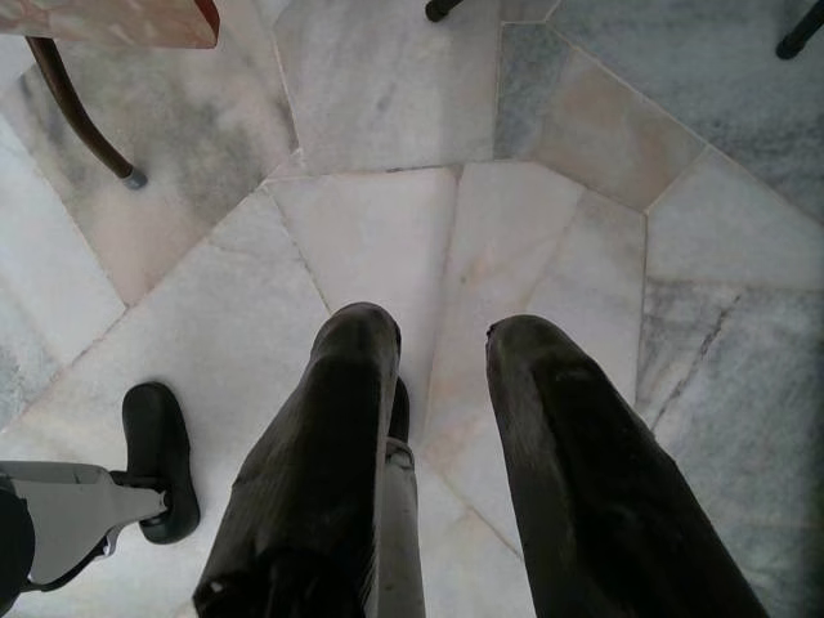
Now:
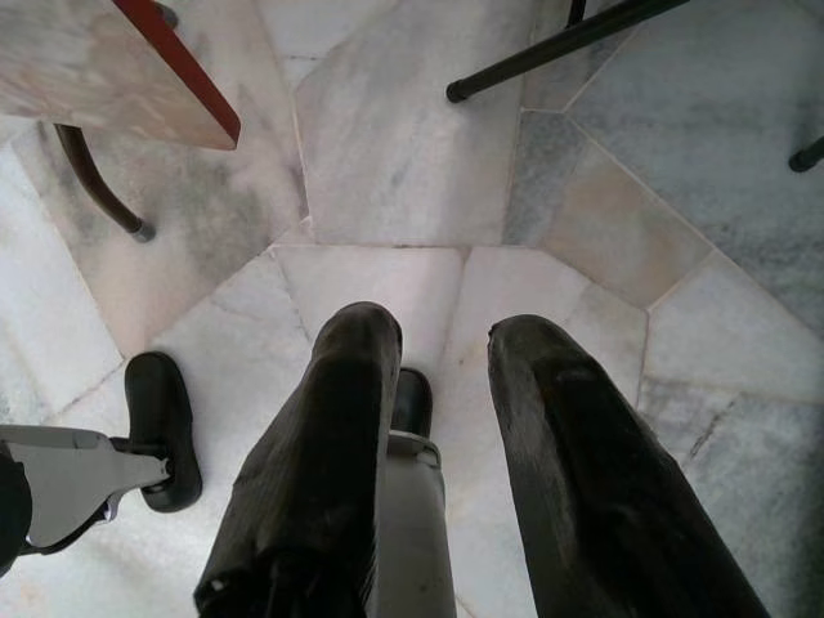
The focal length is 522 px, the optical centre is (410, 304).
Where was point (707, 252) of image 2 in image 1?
[700, 149]
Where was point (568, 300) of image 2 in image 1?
[565, 209]
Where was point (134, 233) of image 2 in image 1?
[126, 179]
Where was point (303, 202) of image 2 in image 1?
[292, 135]
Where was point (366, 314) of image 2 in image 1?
on the gripper
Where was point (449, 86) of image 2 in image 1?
[428, 5]
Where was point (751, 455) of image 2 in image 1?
[761, 347]
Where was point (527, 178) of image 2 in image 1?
[513, 91]
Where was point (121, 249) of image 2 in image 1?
[115, 197]
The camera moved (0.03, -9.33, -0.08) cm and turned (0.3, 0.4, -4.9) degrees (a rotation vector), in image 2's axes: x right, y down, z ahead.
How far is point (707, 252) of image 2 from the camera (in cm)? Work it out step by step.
In image 1: (700, 149)
Lens distortion: small
Corrected for the turn = (700, 149) rotated by (-0.3, -0.4, 4.9) degrees = (707, 178)
Shift in y = 178 - 252 = -74 px
Pixels from centre = 178 - 304 = -126 px
Depth = (focal length * move down - pixels from centre * move ahead) / shift = (522 * (-9.33) - (-126) * (-0.08)) / (-74) = (-4870.26 - 10.08) / (-74) = -4880.34 / (-74) = 66.0 cm
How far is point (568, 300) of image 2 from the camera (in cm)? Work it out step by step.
In image 1: (565, 209)
Lens distortion: small
Corrected for the turn = (565, 209) rotated by (-0.3, -0.4, 4.9) degrees = (568, 225)
Shift in y = 225 - 300 = -75 px
Pixels from centre = 225 - 304 = -79 px
Depth = (focal length * move down - pixels from centre * move ahead) / shift = (522 * (-9.33) - (-79) * (-0.08)) / (-75) = (-4870.26 - 6.32) / (-75) = -4876.58 / (-75) = 65.0 cm
